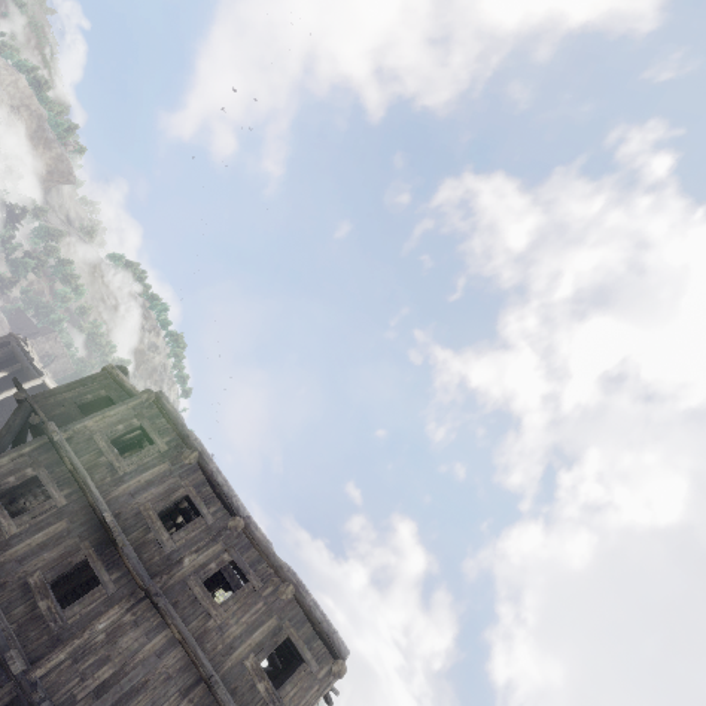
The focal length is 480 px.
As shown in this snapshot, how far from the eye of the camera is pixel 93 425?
1212 centimetres

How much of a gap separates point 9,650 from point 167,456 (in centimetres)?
529

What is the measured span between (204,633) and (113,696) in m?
2.16

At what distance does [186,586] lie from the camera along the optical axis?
36.1ft

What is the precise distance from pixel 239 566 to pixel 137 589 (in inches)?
96.1

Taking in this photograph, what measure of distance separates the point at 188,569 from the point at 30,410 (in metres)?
7.28

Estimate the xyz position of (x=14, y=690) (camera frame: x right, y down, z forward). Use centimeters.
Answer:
(-689, 684, 863)

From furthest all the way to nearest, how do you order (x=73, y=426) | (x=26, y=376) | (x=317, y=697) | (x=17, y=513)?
(x=26, y=376) → (x=17, y=513) → (x=73, y=426) → (x=317, y=697)

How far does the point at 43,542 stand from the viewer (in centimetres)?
1025

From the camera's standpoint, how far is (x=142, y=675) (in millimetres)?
9637

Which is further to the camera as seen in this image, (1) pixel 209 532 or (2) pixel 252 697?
(1) pixel 209 532

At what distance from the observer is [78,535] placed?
10.6 m

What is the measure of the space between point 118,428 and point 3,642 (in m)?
5.28

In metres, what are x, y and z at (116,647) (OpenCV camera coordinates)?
(-5.29, 6.55, 9.71)

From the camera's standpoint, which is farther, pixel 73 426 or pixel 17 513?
pixel 17 513

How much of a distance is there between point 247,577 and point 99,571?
353 centimetres

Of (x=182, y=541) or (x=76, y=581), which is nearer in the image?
(x=182, y=541)

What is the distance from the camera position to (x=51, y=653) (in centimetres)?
921

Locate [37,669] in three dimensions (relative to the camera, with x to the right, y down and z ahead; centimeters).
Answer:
(-659, 660, 894)

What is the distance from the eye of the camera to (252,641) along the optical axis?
10933 mm

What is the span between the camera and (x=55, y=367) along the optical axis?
200 feet

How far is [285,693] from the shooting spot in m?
10.6

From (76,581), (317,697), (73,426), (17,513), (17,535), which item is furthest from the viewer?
(76,581)
